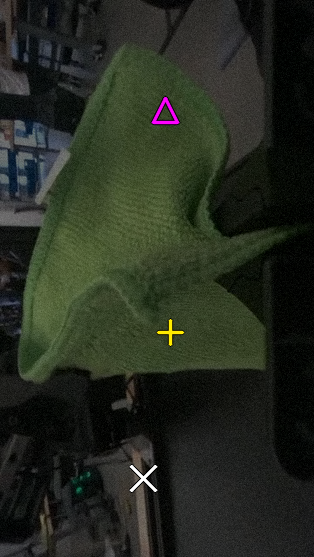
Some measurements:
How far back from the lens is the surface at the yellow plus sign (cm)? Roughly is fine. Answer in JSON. {"value_cm": 12}
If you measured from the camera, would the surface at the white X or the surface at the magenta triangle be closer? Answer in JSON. {"value": "surface at the magenta triangle"}
